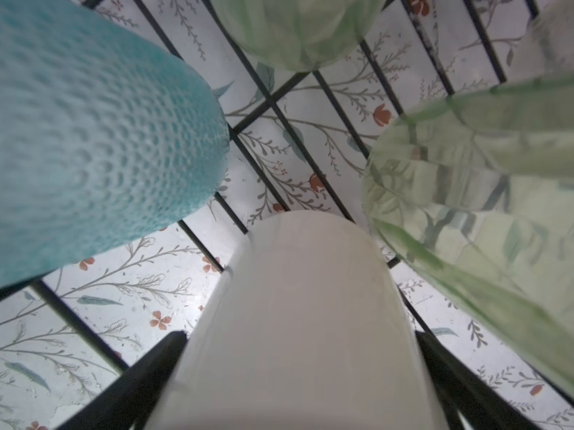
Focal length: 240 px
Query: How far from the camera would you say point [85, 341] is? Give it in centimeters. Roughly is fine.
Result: 18 centimeters
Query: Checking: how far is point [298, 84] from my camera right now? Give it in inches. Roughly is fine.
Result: 5 inches
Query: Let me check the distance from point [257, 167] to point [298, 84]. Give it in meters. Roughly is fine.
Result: 0.05 meters
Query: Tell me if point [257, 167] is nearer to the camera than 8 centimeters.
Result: No
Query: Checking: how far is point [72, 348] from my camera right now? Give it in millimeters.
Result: 181 millimeters
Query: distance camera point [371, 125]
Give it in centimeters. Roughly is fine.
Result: 14 centimeters
